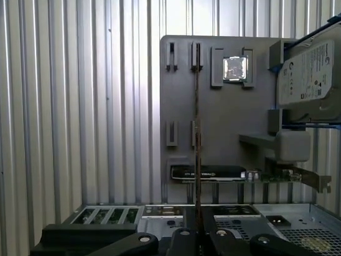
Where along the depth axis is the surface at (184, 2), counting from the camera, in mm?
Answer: 364 mm
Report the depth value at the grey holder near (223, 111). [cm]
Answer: 36.0 cm
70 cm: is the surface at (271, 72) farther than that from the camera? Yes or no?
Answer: No
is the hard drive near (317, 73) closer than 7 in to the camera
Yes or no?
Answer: No
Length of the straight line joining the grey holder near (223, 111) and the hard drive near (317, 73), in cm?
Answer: 13.1 cm
